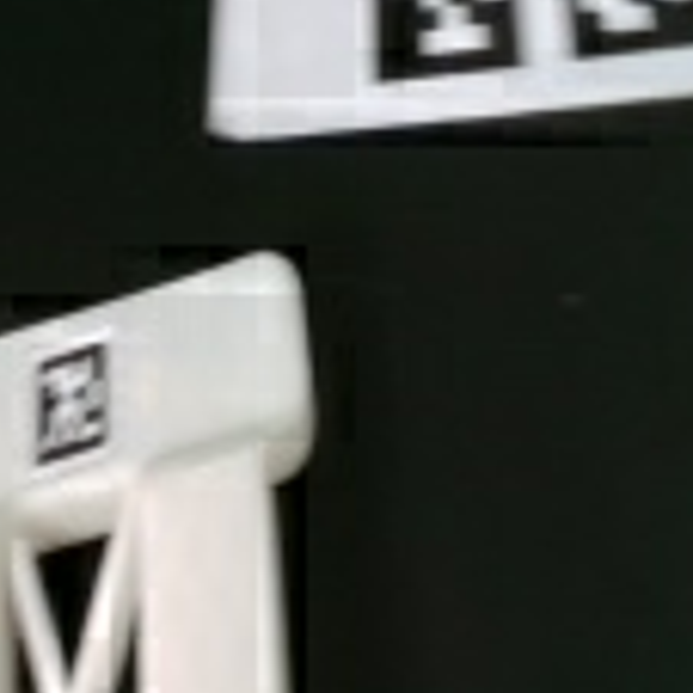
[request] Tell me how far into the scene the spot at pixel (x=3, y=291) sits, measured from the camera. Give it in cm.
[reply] around 29.6 centimetres
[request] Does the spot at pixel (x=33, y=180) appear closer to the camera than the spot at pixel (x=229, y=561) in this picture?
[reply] no
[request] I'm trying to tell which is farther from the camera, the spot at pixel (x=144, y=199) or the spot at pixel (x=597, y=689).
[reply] the spot at pixel (x=144, y=199)
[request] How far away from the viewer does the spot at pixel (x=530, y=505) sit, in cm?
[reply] around 25.3 centimetres
